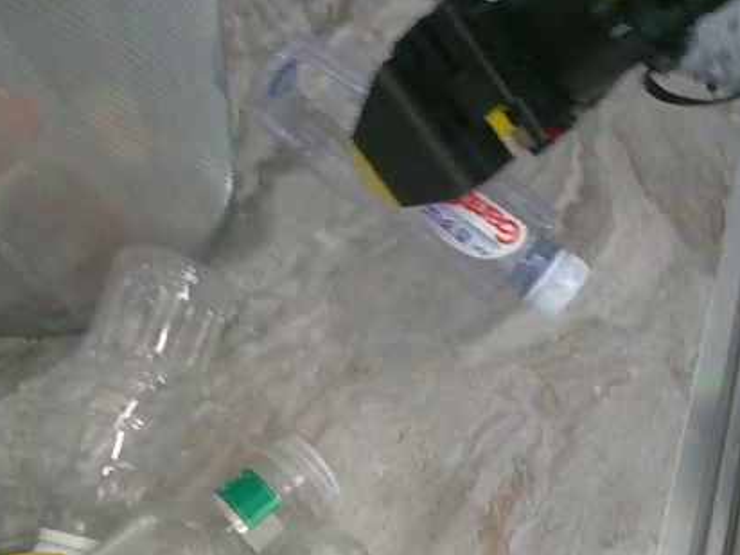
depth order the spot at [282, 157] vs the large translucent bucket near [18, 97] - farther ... The spot at [282, 157].
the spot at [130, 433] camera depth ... 33.3 centimetres.
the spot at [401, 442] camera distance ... 38.1 centimetres.
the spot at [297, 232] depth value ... 47.0 centimetres.
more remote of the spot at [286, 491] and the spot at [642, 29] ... The spot at [286, 491].
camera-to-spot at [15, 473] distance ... 36.9 centimetres.
